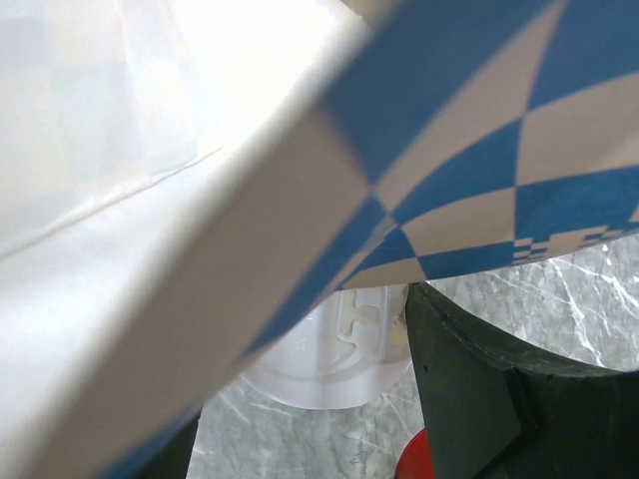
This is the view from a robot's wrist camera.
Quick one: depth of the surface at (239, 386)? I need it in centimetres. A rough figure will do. It's roughly 27 cm from the lens.
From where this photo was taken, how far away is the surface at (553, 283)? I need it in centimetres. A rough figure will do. That's 27 cm.
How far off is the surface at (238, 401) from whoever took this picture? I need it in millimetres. I'd estimate 275 mm.
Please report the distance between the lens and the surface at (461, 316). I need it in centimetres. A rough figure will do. I'd say 10 cm.
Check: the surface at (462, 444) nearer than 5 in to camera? Yes
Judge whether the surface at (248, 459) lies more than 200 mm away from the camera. Yes
